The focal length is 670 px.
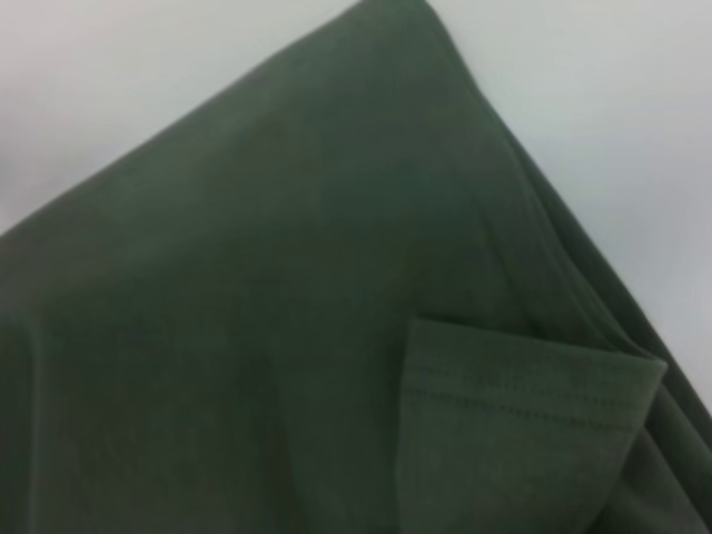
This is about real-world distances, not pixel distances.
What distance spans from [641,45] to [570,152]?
0.050 meters

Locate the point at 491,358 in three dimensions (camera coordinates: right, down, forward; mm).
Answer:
(45, 31, 234)

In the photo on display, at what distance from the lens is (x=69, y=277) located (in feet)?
0.790

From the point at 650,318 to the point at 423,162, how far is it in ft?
0.323

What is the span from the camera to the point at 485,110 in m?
0.252

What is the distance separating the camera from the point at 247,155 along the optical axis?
0.249m

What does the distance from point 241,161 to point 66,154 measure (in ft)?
0.214

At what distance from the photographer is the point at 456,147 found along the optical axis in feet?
0.818

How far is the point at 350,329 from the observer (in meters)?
0.241

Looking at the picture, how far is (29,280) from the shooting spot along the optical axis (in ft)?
0.791

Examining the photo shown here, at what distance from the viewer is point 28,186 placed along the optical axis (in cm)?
24.9

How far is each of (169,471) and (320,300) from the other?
7.8cm

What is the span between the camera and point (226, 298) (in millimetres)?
242

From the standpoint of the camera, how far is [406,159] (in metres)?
0.249

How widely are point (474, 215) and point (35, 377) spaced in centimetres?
16.5

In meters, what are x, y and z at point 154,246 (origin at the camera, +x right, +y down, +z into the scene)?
(-0.075, -0.008, 0.244)

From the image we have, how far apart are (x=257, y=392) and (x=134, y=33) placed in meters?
0.144

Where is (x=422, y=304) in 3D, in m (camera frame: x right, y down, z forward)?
(0.022, 0.013, 0.242)
